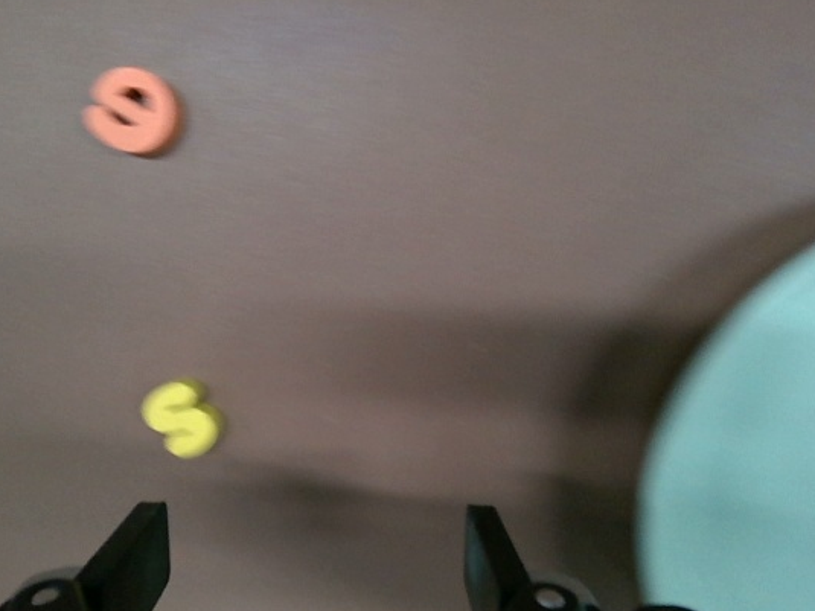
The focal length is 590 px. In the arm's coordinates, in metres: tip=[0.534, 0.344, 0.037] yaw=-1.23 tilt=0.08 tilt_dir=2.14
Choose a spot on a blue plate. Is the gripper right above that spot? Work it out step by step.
Blue plate: at (741, 541)
Going straight down, the gripper lands at: (337, 466)
Error right in the image ~ 0.133 m
Error up in the image ~ -0.022 m
Image right, in the arm's axes = (cos(yaw), sin(yaw)) = (cos(-1.23), sin(-1.23)) = (0.334, -0.942)
Image up, in the arm's axes = (-sin(yaw), cos(yaw)) = (0.942, 0.334)
Move = error right * image right + error up * image up = 0.133 * (0.334, -0.942) + (-0.022) * (0.942, 0.334) = (0.024, -0.133) m
Goal = tip + move = (0.534, 0.344) + (0.024, -0.133) = (0.558, 0.211) m
Distance to move = sqrt(0.024**2 + (-0.133)**2) = 0.135 m
Lined up (within 0.02 m)? 0.135 >= 0.02, so no
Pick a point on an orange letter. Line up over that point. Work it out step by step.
Orange letter: at (134, 118)
Going straight down, the gripper lands at: (337, 466)
Error right in the image ~ -0.060 m
Error up in the image ~ 0.117 m
Image right, in the arm's axes = (cos(yaw), sin(yaw)) = (cos(-1.23), sin(-1.23)) = (0.334, -0.942)
Image up, in the arm's axes = (-sin(yaw), cos(yaw)) = (0.942, 0.334)
Move = error right * image right + error up * image up = -0.060 * (0.334, -0.942) + 0.117 * (0.942, 0.334) = (0.090, 0.096) m
Goal = tip + move = (0.534, 0.344) + (0.090, 0.096) = (0.624, 0.440) m
Distance to move = sqrt(0.090**2 + 0.096**2) = 0.132 m
Lined up already (within 0.02 m)? 0.132 >= 0.02, so no
